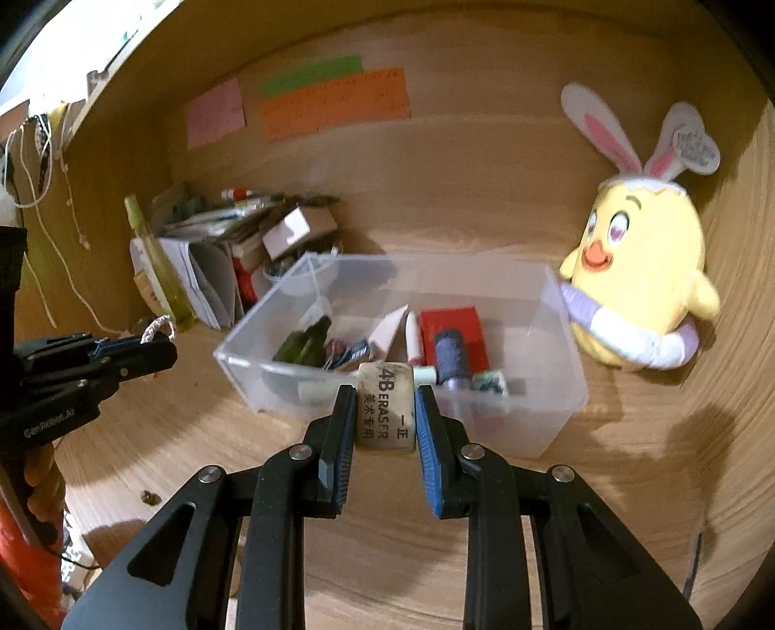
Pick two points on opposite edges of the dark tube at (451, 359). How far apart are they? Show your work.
Real size ≈ 2.4 cm
Endpoints: (436, 361), (467, 358)
Apparent size = √((467 - 436)² + (361 - 358)²) = 31 px
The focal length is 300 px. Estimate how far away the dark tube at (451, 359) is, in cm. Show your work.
Depth = focal length × real size / apparent size = 300 × 2.4 / 31 = 23.2 cm
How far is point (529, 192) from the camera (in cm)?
28.4
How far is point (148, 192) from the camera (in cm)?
38.2
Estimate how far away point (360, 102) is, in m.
0.28
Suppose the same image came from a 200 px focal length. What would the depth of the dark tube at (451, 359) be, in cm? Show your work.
Depth = focal length × real size / apparent size = 200 × 2.4 / 31 = 15.5 cm
